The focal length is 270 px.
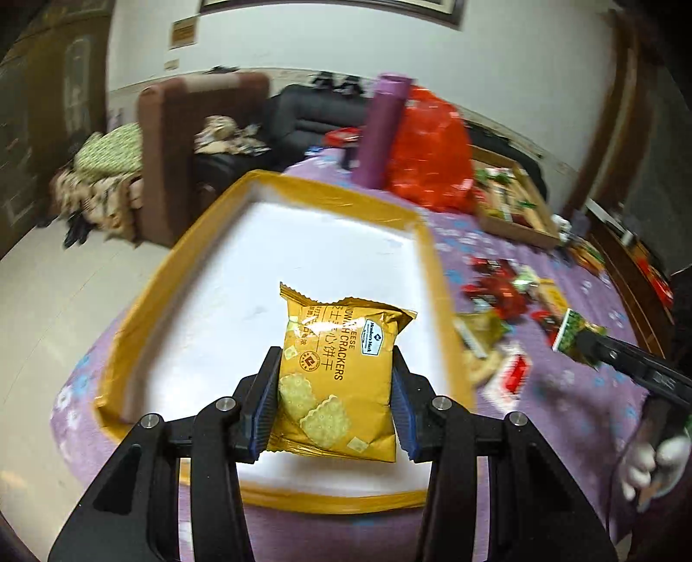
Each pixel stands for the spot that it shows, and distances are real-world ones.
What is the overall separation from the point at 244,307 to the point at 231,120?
1.343m

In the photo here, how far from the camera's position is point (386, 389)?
9.4 cm

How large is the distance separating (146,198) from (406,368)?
148.4cm

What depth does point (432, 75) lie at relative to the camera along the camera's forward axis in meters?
1.205

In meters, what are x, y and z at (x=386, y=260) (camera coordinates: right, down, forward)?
(0.061, -0.027, 0.300)

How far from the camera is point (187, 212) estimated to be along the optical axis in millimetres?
1267

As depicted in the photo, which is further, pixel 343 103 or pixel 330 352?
pixel 343 103

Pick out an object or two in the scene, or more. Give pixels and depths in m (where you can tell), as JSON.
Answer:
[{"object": "black sofa", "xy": [316, 116], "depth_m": 1.334}, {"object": "brown armchair", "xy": [190, 142], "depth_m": 1.040}, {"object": "yellow box", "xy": [436, 276], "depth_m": 0.249}, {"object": "purple-clothed table", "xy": [562, 389]}, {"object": "cracker pack", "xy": [340, 376], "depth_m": 0.097}]

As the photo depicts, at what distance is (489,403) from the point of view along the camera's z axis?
0.189 metres

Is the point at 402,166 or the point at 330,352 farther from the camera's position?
the point at 402,166

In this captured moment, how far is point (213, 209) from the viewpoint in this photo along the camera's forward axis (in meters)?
0.232

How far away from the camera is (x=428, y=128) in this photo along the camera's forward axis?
0.388 metres

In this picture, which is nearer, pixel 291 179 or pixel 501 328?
pixel 501 328

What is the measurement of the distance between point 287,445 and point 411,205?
416 mm

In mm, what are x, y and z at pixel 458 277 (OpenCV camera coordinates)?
(157, -8, 311)

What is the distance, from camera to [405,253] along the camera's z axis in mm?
318

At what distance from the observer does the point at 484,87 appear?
1137 millimetres

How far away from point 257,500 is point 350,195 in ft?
1.043
